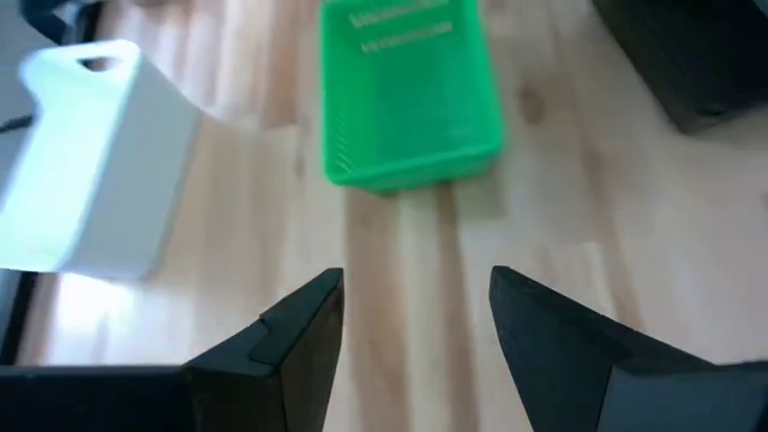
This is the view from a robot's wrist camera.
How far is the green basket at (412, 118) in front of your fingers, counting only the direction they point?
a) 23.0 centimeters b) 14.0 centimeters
a) 23.0 centimeters
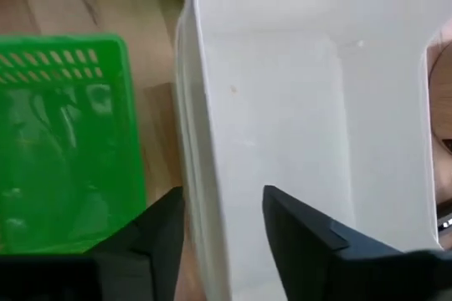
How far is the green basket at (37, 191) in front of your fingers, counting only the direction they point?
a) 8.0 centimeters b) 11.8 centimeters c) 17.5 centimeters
a) 8.0 centimeters
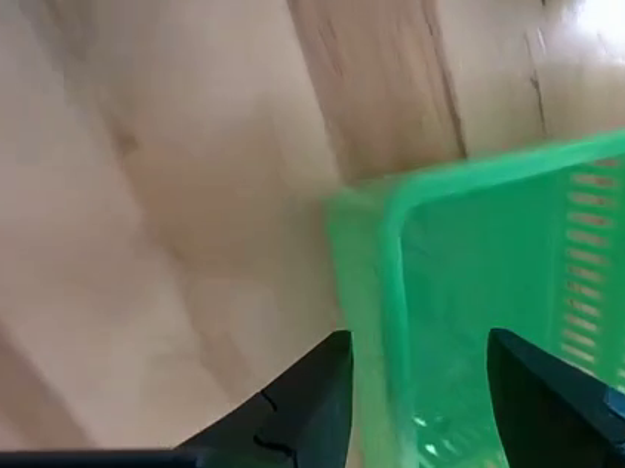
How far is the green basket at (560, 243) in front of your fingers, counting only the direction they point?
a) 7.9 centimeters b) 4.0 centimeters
a) 7.9 centimeters
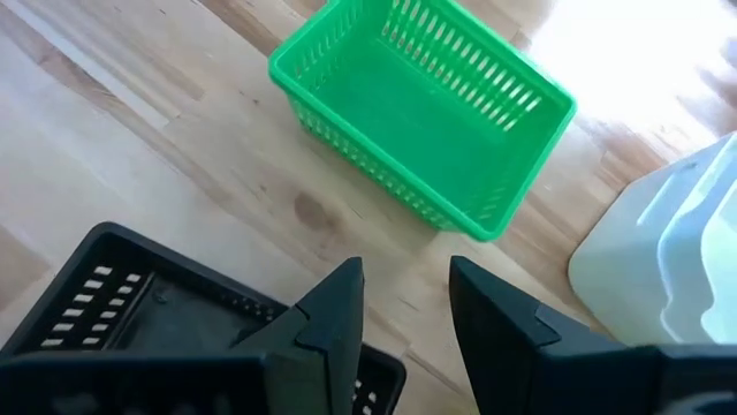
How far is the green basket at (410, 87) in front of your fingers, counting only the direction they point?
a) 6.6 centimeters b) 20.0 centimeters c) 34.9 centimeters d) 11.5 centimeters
b) 20.0 centimeters
